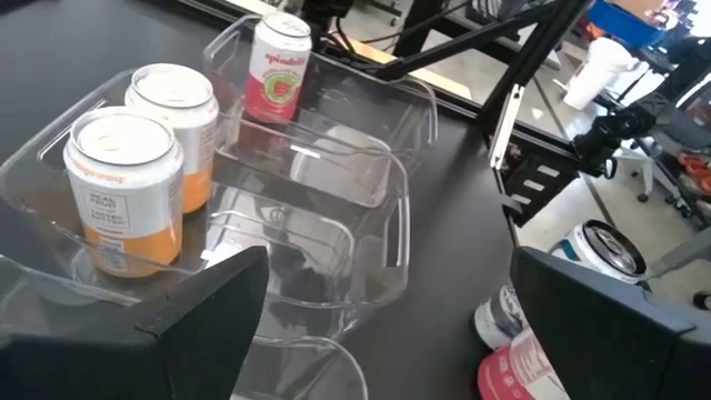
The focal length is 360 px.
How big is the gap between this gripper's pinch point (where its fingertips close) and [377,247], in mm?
215

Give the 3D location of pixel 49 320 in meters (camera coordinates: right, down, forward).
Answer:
(-0.227, 0.086, 0.261)

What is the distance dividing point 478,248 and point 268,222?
11.42 inches

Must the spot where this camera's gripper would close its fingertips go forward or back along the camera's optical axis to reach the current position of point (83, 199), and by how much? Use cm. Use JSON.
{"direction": "forward", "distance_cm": 11.5}

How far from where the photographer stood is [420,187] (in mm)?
550

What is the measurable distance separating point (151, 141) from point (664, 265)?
2479mm

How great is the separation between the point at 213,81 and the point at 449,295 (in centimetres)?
36.1

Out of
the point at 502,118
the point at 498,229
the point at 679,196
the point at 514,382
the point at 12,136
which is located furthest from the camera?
the point at 679,196

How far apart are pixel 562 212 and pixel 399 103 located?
2.208m

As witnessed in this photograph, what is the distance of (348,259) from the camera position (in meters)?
0.397

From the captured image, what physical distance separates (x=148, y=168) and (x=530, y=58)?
0.614 meters

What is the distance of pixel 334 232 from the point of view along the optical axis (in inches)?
16.30

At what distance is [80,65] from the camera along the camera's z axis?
1.502 ft

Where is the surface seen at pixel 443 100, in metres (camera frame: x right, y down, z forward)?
(0.178, -0.215, 0.751)

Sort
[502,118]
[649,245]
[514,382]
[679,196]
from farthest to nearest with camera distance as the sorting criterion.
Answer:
[679,196] > [649,245] > [502,118] > [514,382]

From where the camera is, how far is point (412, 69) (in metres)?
0.661

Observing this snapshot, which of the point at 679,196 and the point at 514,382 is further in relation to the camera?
the point at 679,196

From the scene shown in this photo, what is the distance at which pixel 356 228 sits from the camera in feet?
1.382

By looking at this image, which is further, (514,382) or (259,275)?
(514,382)

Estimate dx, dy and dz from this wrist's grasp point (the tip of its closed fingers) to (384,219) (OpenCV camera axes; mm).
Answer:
(15, -4, 234)

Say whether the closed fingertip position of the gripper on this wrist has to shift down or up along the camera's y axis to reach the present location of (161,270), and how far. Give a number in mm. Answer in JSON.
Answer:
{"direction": "down", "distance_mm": 37}

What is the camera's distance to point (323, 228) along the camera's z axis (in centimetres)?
41.3

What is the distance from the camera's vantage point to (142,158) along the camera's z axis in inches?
8.80

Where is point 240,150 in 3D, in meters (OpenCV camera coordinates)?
(-0.144, -0.064, 0.437)

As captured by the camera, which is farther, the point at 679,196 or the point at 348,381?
the point at 679,196

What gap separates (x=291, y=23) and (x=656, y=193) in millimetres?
3744

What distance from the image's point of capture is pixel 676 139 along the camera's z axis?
276.5 cm
